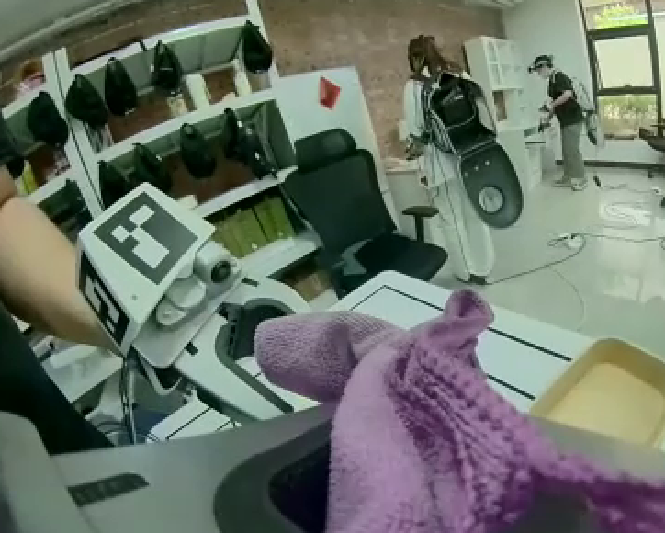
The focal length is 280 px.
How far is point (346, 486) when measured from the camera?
7.3 centimetres

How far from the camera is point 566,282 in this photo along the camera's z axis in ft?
4.470

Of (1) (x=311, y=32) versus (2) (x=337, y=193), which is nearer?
(2) (x=337, y=193)

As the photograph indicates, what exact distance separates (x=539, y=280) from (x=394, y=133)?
1.993 metres

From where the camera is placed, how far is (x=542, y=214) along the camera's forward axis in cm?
220.7

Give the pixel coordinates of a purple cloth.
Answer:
(412,456)

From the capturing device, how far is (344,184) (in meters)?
1.625

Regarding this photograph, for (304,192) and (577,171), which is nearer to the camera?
(304,192)

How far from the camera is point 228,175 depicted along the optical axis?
2.050m

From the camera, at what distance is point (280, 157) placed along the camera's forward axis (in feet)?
5.734

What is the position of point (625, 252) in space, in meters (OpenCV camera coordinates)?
(2.028, -0.094, 1.280)

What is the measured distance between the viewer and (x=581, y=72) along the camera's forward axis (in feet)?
7.824

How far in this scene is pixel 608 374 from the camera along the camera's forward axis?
0.216m

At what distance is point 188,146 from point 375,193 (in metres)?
1.065

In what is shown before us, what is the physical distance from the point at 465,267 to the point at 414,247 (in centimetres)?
49.1

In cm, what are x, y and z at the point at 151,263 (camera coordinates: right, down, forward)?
(-11.8, -0.1, 17.4)

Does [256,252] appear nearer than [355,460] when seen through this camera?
No

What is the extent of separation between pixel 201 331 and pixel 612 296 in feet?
6.243
